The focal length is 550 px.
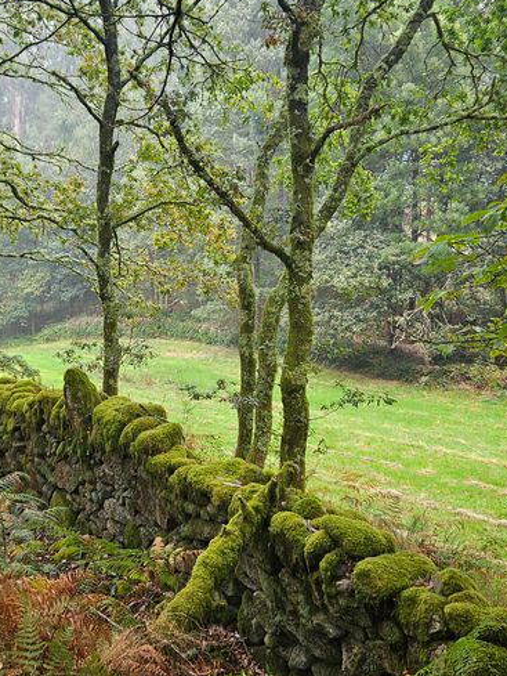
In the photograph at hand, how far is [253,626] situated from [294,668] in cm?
44

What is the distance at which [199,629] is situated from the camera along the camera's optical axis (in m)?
4.00

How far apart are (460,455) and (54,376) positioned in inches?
561

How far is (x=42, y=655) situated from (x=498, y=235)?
116 inches

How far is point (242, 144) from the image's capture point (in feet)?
86.3

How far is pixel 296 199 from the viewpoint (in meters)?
4.97

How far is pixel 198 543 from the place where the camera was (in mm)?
4800

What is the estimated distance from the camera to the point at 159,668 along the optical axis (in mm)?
3087

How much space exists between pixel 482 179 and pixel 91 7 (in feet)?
61.8

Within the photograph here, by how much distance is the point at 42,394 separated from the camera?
25.0 feet

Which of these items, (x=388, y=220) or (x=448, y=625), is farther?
(x=388, y=220)

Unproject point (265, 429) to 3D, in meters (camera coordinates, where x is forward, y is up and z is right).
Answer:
(6.76, -1.09, 0.12)

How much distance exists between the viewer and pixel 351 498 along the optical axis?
387 inches

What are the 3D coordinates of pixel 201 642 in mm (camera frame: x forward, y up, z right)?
(3727, -2016, -368)

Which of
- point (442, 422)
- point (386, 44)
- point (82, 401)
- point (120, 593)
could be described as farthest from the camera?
point (386, 44)

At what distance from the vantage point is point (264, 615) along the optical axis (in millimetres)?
3972

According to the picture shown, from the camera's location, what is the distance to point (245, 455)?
794 cm

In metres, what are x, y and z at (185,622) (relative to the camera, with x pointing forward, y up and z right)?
(3.96, -2.02, -0.50)

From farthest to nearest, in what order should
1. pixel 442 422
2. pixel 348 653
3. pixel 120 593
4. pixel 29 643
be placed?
pixel 442 422, pixel 120 593, pixel 348 653, pixel 29 643

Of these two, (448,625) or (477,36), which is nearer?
(448,625)

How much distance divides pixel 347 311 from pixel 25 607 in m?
20.1

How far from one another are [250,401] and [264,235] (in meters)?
1.90

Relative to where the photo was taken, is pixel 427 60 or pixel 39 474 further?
pixel 427 60
